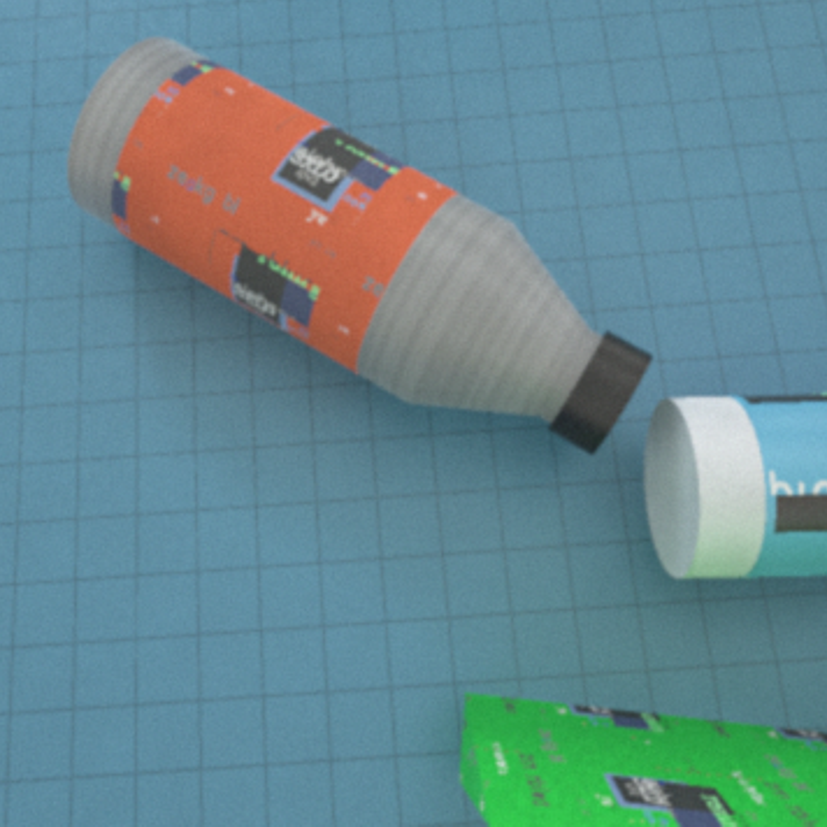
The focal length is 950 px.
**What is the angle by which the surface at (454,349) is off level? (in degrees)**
46

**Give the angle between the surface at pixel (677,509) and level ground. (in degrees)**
90

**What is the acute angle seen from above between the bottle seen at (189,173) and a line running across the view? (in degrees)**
31

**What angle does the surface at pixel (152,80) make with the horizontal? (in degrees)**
10

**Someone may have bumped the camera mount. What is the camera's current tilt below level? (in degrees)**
75

